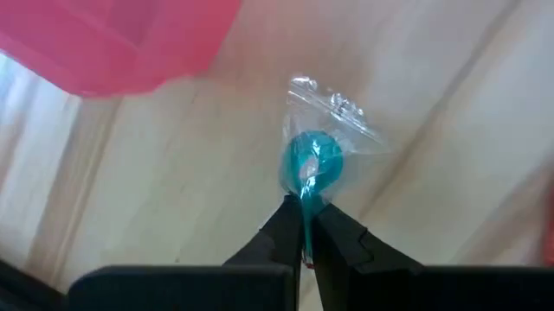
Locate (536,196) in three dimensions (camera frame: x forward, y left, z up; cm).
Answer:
(13.9, -12.9, -1.9)

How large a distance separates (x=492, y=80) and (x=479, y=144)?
0.030 metres

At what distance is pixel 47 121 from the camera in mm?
161

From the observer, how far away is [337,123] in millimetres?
140

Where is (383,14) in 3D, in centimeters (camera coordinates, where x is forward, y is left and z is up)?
(12.8, -4.8, 6.7)

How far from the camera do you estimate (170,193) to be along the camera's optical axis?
16.2cm

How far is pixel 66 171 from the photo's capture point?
16.7 cm

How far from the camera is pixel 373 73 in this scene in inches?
5.31

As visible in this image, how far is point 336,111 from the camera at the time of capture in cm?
13.9

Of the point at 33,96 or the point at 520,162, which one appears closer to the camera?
the point at 520,162

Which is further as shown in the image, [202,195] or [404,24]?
[202,195]

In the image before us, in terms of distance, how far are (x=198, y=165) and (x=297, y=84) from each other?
0.229 ft

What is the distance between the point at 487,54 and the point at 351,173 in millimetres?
82

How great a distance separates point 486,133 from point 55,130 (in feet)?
0.765

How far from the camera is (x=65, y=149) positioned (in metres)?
0.164

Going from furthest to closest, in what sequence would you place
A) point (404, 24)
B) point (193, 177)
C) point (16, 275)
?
point (16, 275) > point (193, 177) > point (404, 24)

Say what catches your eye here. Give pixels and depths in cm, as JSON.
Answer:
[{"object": "teal sweet", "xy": [312, 164], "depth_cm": 10.2}]

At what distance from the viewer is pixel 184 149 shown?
155 millimetres
